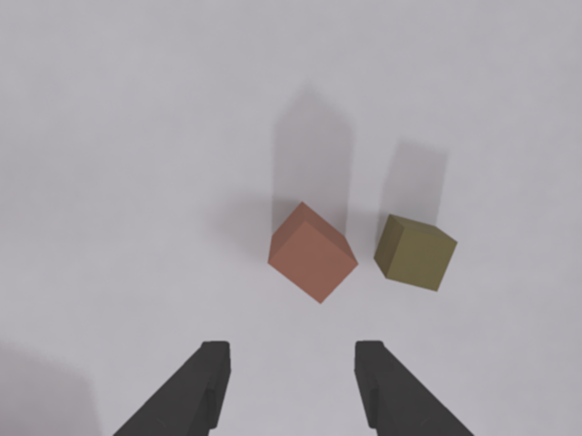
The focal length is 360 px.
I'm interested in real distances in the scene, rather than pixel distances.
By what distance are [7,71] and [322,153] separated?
16.9 centimetres

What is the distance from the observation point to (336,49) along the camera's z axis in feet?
0.604

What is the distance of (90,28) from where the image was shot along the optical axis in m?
0.181

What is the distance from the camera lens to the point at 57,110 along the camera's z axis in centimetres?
19.1

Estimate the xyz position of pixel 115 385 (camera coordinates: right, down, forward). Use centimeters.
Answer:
(-11.5, 11.0, 23.6)

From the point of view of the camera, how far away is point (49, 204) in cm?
20.4

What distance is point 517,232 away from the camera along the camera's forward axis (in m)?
0.210

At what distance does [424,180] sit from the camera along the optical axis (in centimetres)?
20.2

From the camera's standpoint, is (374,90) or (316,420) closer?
(374,90)

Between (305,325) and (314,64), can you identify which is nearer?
(314,64)

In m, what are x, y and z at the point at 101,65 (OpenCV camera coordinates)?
(-0.098, -0.079, 0.186)

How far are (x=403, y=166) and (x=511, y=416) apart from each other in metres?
0.190

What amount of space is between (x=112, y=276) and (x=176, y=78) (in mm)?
121

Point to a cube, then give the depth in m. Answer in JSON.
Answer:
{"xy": [414, 252], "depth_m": 0.182}

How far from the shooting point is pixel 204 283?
0.713 feet

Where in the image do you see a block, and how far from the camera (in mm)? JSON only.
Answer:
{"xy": [311, 253], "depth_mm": 168}

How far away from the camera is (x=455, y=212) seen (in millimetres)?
207

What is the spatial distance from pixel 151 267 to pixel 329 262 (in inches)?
4.39

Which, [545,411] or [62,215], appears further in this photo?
[545,411]
